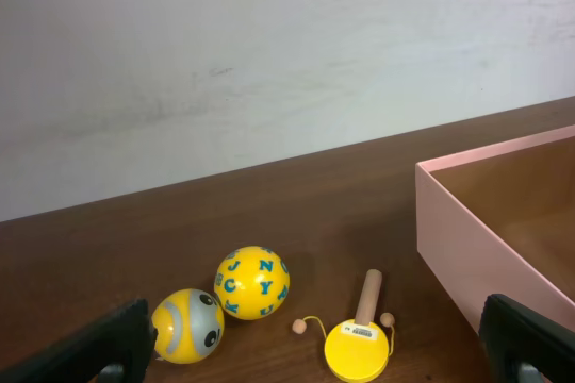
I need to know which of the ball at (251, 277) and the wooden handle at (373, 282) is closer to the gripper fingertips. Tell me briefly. The ball is nearer.
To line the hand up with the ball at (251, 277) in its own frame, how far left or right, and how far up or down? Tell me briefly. Shift 2.2 inches to the left and 4.5 inches down.
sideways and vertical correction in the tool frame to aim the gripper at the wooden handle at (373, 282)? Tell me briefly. It's 1.9 inches to the right and 5.5 inches down.
